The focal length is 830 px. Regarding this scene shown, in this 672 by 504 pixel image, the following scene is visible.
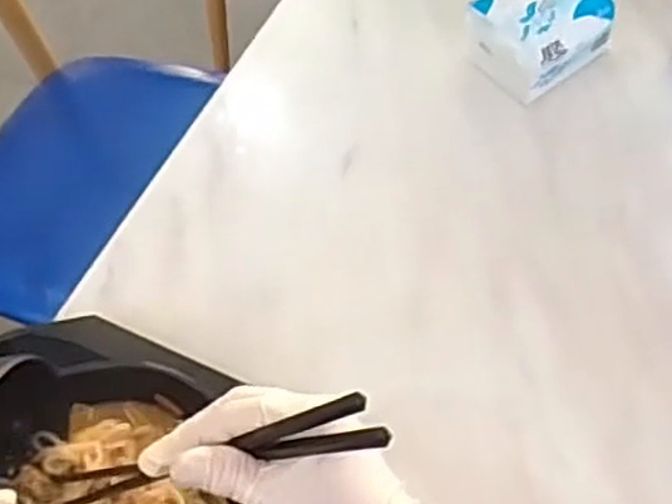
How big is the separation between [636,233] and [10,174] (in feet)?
2.819

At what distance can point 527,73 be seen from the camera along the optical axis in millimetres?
711

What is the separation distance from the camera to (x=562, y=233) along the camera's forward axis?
66.6 cm

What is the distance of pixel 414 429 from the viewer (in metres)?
0.604

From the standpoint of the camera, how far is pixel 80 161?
1212mm

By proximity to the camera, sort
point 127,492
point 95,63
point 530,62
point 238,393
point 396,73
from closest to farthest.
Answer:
point 238,393
point 127,492
point 530,62
point 396,73
point 95,63

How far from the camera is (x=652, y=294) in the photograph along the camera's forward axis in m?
0.635

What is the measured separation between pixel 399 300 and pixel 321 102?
0.686ft

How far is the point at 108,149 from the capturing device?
1.233m

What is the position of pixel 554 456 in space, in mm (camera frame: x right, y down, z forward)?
(156, 145, 582)

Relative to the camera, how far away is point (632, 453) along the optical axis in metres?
0.576

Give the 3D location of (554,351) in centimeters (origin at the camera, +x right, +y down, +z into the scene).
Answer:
(16.6, 7.5, 61.7)

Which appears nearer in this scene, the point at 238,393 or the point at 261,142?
the point at 238,393

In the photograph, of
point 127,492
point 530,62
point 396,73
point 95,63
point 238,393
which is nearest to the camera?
point 238,393

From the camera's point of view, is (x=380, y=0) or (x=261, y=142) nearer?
(x=261, y=142)

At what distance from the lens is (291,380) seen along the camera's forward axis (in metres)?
0.623

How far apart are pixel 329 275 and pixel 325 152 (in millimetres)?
121

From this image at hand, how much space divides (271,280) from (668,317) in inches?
12.31

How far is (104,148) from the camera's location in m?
1.233

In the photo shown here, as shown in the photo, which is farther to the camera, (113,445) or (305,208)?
(305,208)

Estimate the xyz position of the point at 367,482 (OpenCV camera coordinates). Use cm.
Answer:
(1.5, 10.1, 37.3)

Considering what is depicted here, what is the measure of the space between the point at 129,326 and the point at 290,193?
0.548ft

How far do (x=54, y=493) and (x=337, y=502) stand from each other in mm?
213
